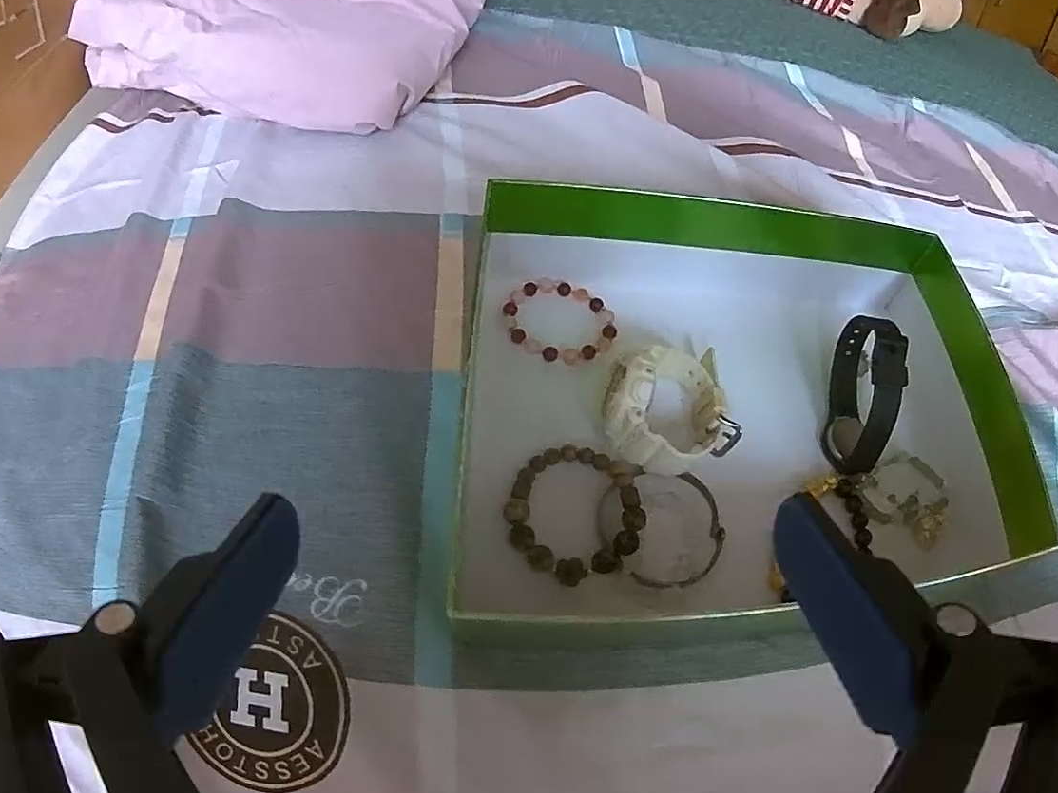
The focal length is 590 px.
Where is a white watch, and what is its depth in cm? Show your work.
Pixel: (631, 385)
Opposite edges: (643, 350), (686, 470)
Size in the image = sqrt((686 - 643)^2 + (470 - 350)^2) = 127 px
Physical size: about 5.8 cm
Depth = focal length * physical size / size in the image = 590 * 5.8 / 127 = 26.9 cm
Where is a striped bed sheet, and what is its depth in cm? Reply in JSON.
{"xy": [214, 312], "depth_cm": 29.9}
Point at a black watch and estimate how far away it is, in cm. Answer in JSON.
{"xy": [854, 441], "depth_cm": 27.8}
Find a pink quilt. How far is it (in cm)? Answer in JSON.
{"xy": [294, 25], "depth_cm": 36.0}
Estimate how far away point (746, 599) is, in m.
0.230
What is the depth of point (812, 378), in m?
0.307
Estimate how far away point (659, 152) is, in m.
0.411
